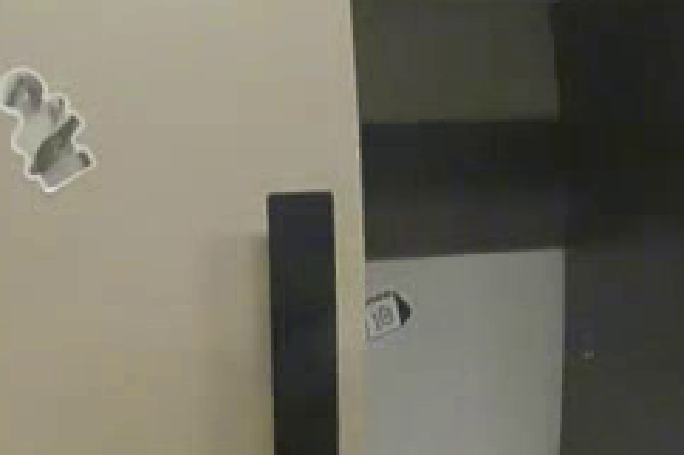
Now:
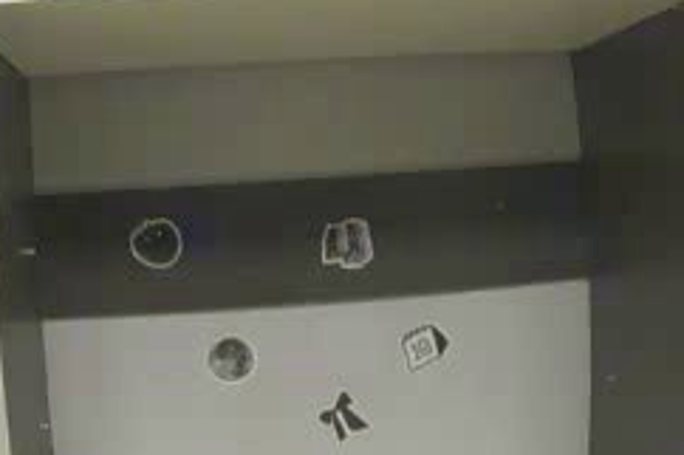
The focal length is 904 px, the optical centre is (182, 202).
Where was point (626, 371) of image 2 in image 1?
[604, 347]
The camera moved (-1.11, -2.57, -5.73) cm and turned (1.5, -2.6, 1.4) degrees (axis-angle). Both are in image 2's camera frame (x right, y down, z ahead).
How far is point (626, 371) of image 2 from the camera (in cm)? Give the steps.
Match in image 1: (604, 347)
Lens distortion: too large to triangulate
Depth ~ 66.4 cm
